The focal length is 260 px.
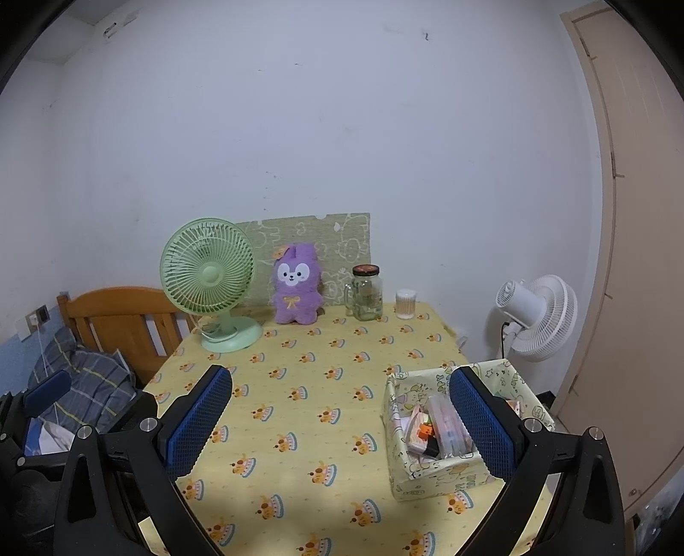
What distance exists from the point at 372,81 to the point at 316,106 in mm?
188

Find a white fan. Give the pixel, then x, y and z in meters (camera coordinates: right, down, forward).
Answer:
(537, 319), at (0.600, 0.079, 0.635)

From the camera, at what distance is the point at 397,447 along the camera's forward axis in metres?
0.239

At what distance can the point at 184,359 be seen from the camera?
0.558 metres

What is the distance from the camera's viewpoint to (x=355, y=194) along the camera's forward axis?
2.331 ft

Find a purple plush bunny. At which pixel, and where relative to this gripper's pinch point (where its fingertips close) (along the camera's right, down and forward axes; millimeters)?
[297,285], offset (-113, -58, 566)

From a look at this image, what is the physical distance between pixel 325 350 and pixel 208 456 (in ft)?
1.148

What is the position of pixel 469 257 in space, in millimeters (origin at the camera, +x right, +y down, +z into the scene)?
(421, -117, 777)

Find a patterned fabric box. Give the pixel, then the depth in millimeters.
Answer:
(428, 475), 202 millimeters

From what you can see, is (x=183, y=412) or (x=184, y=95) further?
(x=184, y=95)

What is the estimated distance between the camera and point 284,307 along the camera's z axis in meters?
0.705

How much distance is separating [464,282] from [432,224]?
0.749ft

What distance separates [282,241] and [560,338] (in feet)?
2.835

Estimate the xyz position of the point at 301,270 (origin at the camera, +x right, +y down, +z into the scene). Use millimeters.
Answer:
(-105, -60, 705)

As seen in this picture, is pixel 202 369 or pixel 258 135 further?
pixel 258 135

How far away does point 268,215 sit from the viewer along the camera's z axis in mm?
724

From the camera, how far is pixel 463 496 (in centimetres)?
23.1

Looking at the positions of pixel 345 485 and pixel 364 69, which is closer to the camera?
pixel 345 485

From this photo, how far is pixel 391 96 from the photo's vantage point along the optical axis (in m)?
0.601

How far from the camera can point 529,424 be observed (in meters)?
0.063
